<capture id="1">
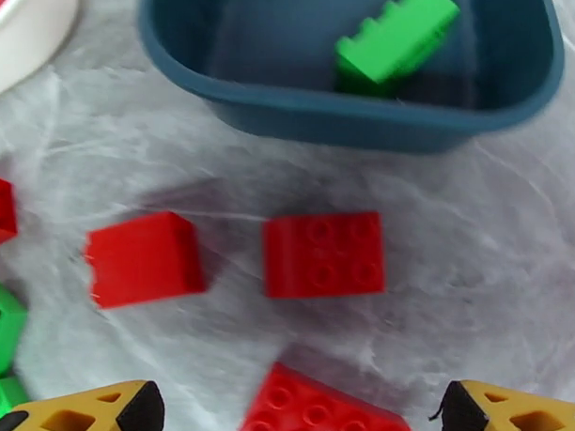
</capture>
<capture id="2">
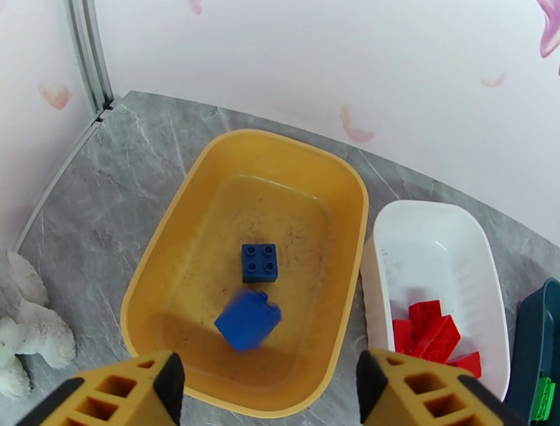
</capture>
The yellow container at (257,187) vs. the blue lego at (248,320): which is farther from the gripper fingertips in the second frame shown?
The yellow container

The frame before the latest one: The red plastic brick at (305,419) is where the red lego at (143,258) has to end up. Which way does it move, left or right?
Right

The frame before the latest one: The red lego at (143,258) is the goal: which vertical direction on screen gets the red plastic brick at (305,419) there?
Up

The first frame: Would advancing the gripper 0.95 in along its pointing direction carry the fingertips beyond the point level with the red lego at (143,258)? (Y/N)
N

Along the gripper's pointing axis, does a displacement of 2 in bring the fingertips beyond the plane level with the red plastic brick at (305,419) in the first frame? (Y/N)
Y

